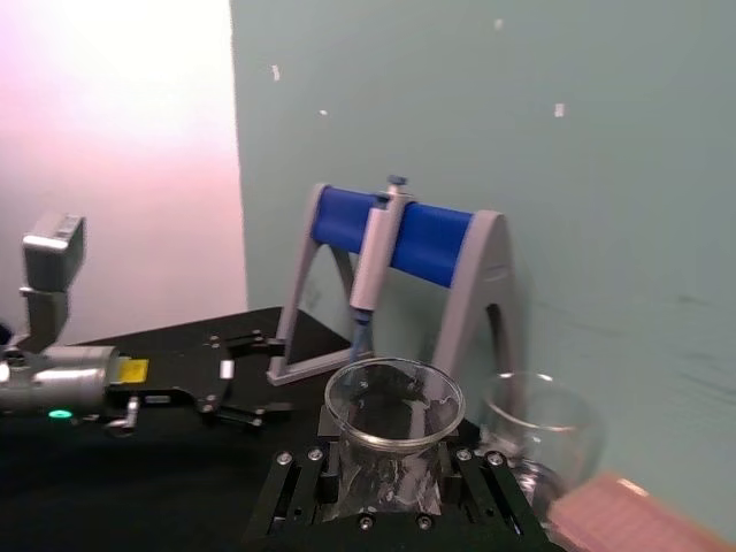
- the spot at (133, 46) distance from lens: 90.0 cm
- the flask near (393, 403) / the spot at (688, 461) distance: 32.2 cm
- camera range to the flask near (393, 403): 17.7 cm
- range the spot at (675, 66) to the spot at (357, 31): 43.3 cm
